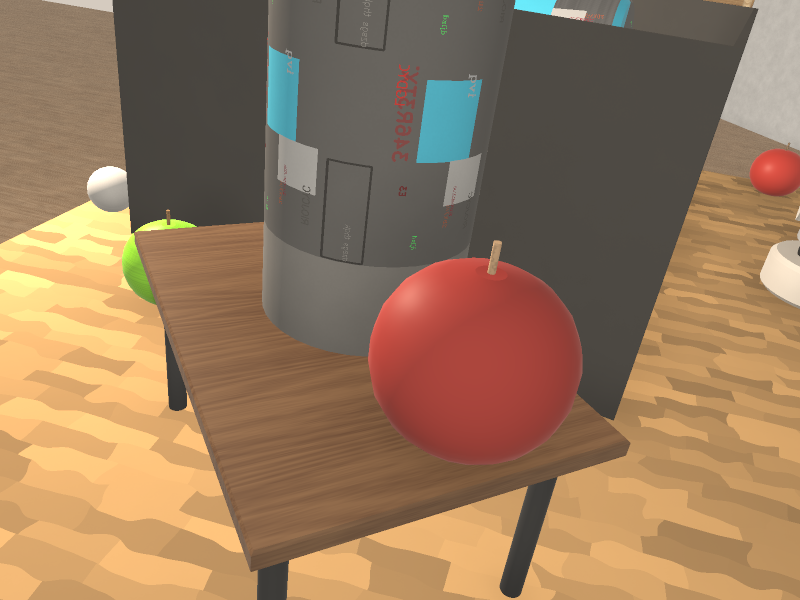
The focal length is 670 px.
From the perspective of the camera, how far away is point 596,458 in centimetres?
23.3

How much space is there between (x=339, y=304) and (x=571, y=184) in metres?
0.177

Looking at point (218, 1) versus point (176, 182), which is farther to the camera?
point (176, 182)

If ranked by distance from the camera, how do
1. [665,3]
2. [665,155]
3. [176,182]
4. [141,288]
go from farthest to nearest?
[665,3], [176,182], [141,288], [665,155]

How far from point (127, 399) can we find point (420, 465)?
0.228m

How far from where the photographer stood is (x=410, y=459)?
0.216m

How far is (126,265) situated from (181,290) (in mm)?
172

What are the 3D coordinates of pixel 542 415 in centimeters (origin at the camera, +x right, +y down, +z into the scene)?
(4.0, 3.3, 18.9)

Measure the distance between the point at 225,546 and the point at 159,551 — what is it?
28 mm

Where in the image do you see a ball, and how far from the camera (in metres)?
(109, 189), 0.569 metres

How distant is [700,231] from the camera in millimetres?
736

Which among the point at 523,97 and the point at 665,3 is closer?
the point at 523,97

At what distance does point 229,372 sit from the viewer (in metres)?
0.245

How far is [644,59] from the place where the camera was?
0.328 m

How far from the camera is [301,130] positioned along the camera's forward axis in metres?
0.230

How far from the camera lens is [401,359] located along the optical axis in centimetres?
19.1

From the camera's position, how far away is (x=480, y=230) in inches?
15.90

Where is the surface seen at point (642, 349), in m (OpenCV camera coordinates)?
(0.180, 0.037, 0.494)
